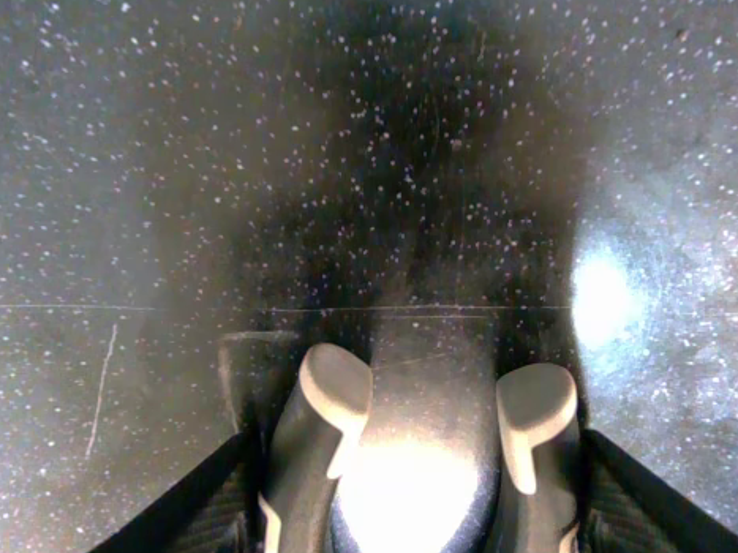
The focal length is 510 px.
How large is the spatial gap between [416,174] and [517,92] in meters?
0.019

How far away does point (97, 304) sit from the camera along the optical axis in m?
0.090

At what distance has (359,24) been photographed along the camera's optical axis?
7.2 cm

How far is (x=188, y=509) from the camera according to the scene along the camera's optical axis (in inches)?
2.92

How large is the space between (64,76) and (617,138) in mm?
82

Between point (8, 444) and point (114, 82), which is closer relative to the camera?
point (114, 82)

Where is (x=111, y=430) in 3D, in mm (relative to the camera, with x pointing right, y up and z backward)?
(-48, -29, -99)

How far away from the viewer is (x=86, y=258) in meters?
0.086

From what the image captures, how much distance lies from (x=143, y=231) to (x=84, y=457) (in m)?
0.049

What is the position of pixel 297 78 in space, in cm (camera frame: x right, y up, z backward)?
(-1.0, 2.9, -7.5)

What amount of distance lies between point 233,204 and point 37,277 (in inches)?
1.41

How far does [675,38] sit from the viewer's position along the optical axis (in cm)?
7.1

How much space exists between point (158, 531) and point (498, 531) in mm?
64

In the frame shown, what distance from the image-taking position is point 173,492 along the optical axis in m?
0.079

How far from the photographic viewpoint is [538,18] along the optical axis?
0.232 ft

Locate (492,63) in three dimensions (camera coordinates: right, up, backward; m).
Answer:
(0.018, 0.031, -0.073)

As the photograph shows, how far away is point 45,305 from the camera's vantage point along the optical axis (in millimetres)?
90

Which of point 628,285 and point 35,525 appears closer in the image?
point 628,285

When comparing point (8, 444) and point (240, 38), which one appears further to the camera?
point (8, 444)

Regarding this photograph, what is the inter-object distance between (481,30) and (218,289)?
2.27 inches

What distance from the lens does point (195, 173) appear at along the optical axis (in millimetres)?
81
